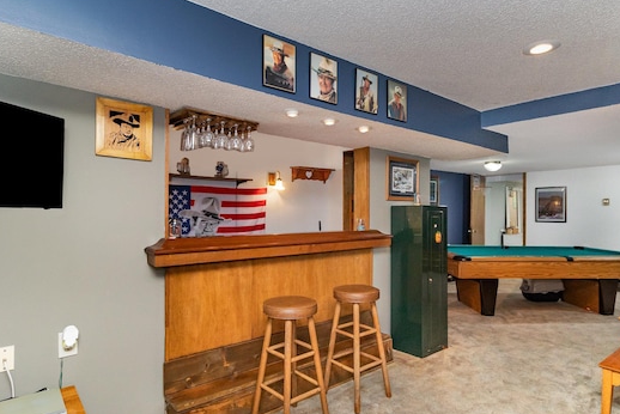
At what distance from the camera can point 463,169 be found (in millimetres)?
6748

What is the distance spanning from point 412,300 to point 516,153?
2825mm

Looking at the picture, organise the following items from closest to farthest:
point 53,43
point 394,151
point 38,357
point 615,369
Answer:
point 53,43
point 38,357
point 615,369
point 394,151

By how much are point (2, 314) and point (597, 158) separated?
690 cm

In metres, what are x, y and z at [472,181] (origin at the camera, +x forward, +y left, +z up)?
(7.61, -3.19, 0.50)

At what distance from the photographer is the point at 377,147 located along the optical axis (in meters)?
3.52

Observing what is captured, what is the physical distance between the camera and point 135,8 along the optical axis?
157 cm

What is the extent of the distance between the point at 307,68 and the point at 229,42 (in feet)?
1.59

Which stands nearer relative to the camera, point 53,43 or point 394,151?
point 53,43

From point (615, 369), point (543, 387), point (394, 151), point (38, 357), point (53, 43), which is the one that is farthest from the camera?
point (394, 151)

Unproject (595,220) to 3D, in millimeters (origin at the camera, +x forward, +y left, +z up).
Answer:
(6653, -4930, -244)

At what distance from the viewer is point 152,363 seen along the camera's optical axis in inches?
84.8

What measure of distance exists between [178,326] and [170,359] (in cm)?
19

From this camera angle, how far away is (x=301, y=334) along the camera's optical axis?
9.55 feet

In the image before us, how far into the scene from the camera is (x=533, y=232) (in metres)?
7.32

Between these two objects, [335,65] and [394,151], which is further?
[394,151]

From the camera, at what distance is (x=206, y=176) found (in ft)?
16.0

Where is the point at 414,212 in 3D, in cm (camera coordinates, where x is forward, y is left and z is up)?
(349, -95, -5)

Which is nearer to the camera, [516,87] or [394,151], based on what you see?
[516,87]

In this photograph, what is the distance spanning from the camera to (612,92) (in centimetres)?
278

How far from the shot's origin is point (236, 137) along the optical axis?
2496mm

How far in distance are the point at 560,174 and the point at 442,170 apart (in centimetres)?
214

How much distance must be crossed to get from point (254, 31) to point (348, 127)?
102cm
